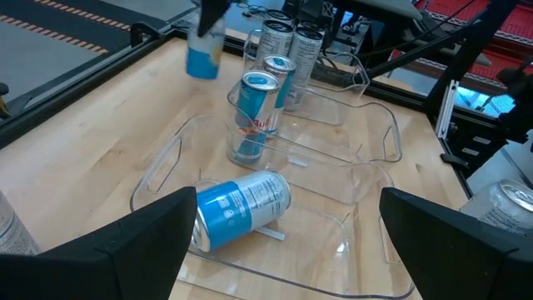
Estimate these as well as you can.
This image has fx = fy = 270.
After the silver-white soda can at pixel <17, 242> and the blue-and-white cylindrical metal can at pixel <243, 203> trade places, the silver-white soda can at pixel <17, 242> ends up on which side of where it started in the image, left or right? Answer: right
In the OpenGL convention, where the camera looks down the negative z axis, which object has a z value nearer to zero, the silver-white soda can at pixel <17, 242> or the silver can at pixel <500, 205>? Answer: the silver-white soda can
If an editor dragged the two together until they overlapped, respecting occlusion by depth, which of the silver-white soda can at pixel <17, 242> or the silver can at pixel <500, 205> would stay fully visible? Answer: the silver-white soda can
Assuming x increases rightward, does the silver can at pixel <500, 205> have a larger x-coordinate than the image's centre pixel? Answer: yes
If a reach ended at the blue-and-white cylindrical metal can at pixel <243, 203> instead of the silver-white soda can at pixel <17, 242>, which way must the arm go to fix it, left or right? Answer: left
